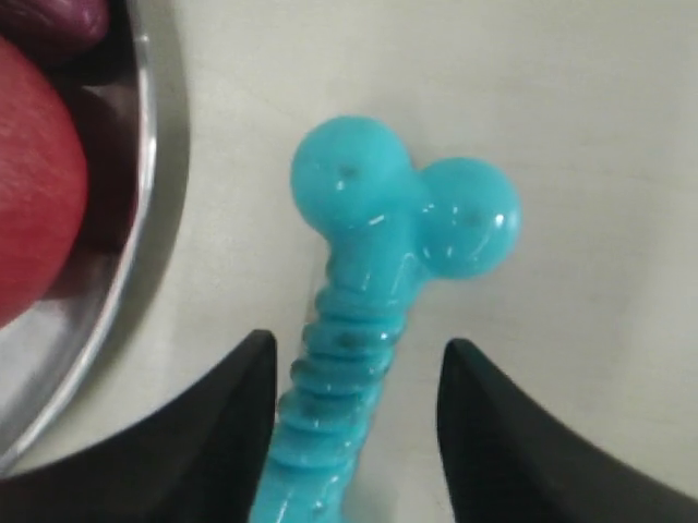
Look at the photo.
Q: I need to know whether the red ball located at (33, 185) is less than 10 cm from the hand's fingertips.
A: yes
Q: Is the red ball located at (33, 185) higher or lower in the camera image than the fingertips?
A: higher
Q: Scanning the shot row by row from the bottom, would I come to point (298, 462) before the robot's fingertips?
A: yes
